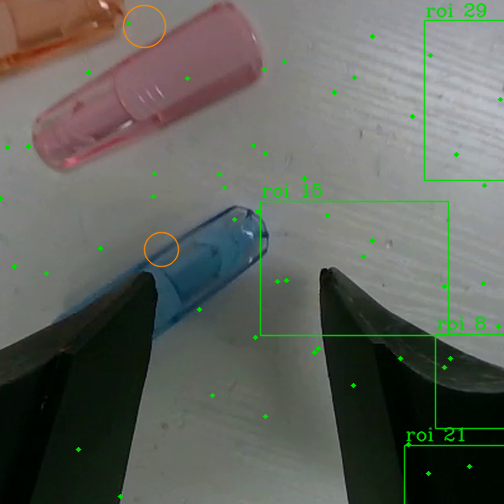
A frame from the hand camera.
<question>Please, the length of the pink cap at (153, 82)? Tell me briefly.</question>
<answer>Best guess, 3.3 in.</answer>
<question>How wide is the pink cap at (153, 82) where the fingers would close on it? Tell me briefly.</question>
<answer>Just about 1.0 in.</answer>
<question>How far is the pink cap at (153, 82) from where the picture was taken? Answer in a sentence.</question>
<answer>The pink cap at (153, 82) sits about 6.4 in away.</answer>
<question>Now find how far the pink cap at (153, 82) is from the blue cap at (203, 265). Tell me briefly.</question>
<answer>Just about 2.5 in.</answer>
